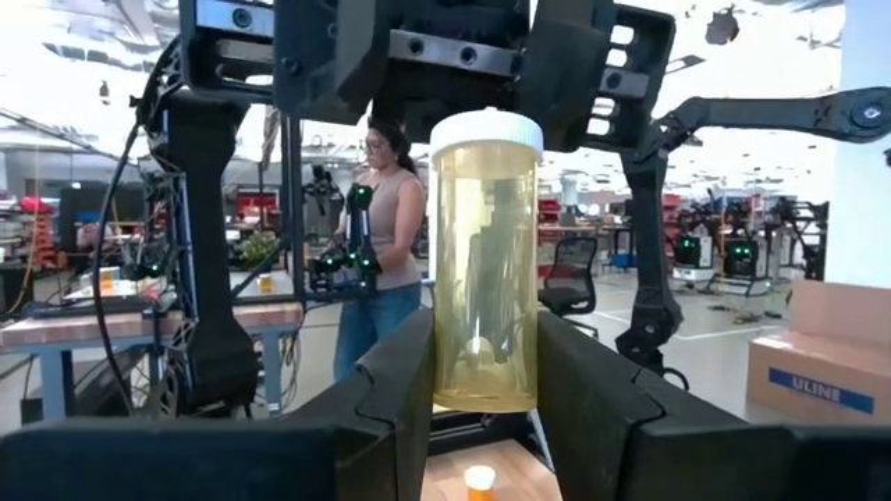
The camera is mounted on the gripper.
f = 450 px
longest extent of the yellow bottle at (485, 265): 0.065 meters
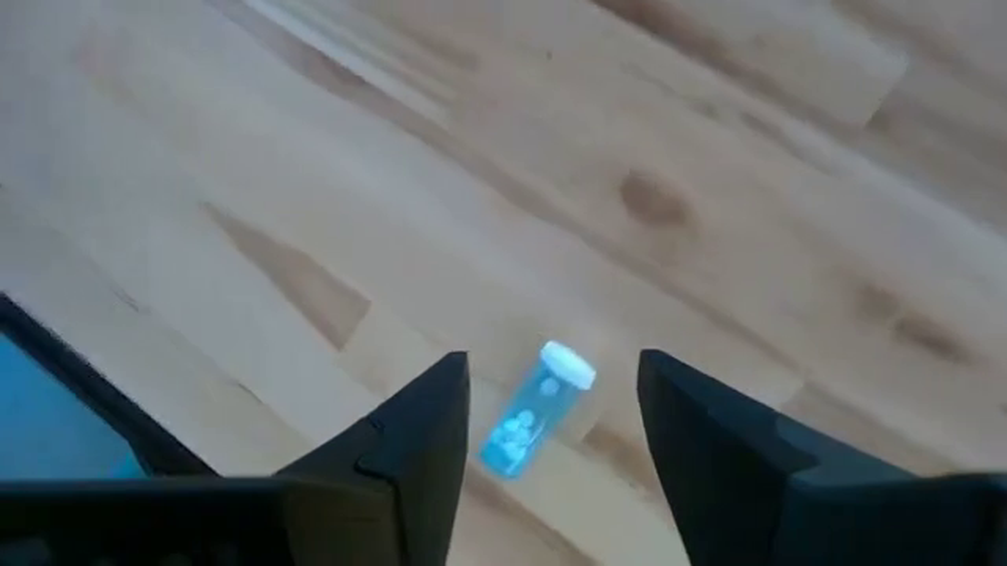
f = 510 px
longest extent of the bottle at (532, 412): 0.070 meters
